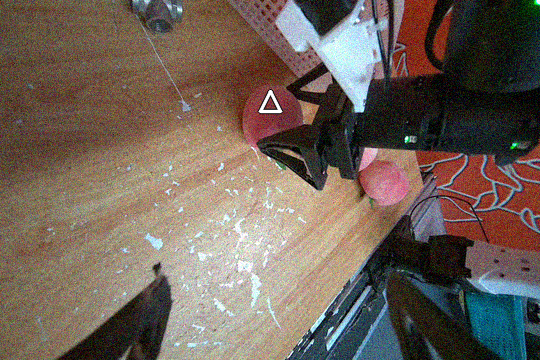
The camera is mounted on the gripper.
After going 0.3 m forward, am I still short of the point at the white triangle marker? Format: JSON {"answer": false}
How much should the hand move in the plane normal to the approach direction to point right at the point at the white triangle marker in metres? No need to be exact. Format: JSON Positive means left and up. {"left_m": 0.00, "up_m": 0.05}
